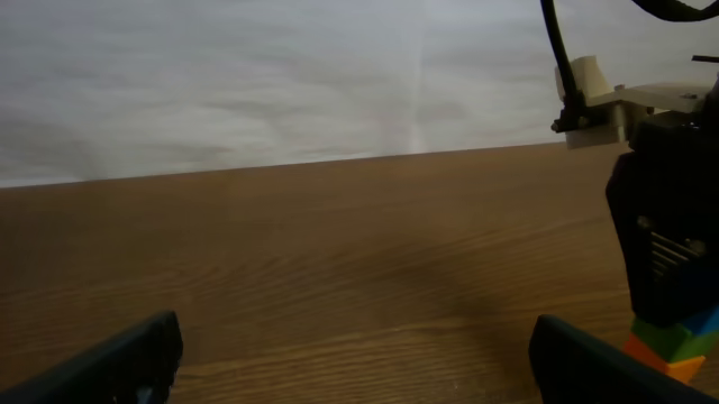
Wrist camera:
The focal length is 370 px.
From the wrist cam's point of view, where is the green cube relative to the gripper's aim, horizontally and vertically? Report lengths in millimetres. Return JSON. Use signs: + is right and down.

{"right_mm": 185, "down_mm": 95}

What forward distance along the gripper's pointing direction separates the fingertips from the green cube? Report lengths in millimetres. Return JSON.

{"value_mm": 94}

